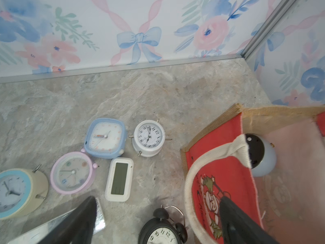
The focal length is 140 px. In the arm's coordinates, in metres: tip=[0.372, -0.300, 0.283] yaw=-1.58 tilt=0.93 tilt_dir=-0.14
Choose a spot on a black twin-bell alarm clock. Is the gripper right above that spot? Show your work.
Black twin-bell alarm clock: pixel (161, 231)
Spot straight below the gripper: (141, 196)
Offset right in the image ≈ 0.045 m
Offset up in the image ≈ -0.059 m
Image right, in the arm's axes = (cos(yaw), sin(yaw)) = (cos(-1.58), sin(-1.58)) = (-0.009, -1.000)
Image up, in the arm's axes = (-sin(yaw), cos(yaw)) = (1.000, -0.009)
Move = offset right × image right + offset up × image up = 0.045 × (-0.009, -1.000) + (-0.059) × (1.000, -0.009) = (-0.059, -0.044) m
New position = tip + move = (0.372, -0.300) + (-0.059, -0.044) = (0.313, -0.344) m
Length of the move = √((-0.059)² + (-0.044)²) = 0.074 m
Lined up (within 0.02 m)? 0.074 ≥ 0.02, so no
